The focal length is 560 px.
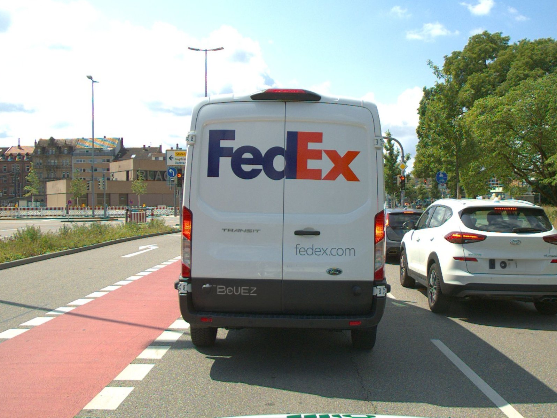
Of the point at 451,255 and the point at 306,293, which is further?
the point at 451,255

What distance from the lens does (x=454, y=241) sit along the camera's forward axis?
25.6 feet

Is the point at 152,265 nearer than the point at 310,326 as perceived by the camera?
No

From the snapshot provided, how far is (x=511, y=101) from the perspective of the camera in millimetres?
30766

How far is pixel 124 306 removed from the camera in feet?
27.7

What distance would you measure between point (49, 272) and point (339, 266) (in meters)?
8.99

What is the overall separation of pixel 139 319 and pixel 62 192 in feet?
243

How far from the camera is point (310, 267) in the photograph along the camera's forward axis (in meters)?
5.12

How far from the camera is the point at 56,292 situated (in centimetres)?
969

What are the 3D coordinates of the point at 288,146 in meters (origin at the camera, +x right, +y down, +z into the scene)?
(0.09, -0.56, 5.24)

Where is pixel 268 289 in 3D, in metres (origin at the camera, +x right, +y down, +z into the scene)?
(-0.09, 0.70, 5.13)

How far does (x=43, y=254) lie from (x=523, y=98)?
2613 cm

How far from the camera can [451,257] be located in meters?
7.73

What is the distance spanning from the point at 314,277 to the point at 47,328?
3.73m

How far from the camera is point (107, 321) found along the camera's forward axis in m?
7.42

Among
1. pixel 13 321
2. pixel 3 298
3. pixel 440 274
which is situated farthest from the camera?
pixel 3 298

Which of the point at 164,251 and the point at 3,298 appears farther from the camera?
the point at 164,251

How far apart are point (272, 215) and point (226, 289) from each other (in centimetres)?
77

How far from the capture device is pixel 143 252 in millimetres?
17431

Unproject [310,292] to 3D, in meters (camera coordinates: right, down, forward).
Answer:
(0.29, 0.72, 5.08)

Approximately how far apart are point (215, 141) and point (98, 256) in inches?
460

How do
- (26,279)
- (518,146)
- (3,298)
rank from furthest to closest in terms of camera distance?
(518,146)
(26,279)
(3,298)

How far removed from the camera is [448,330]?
696 centimetres
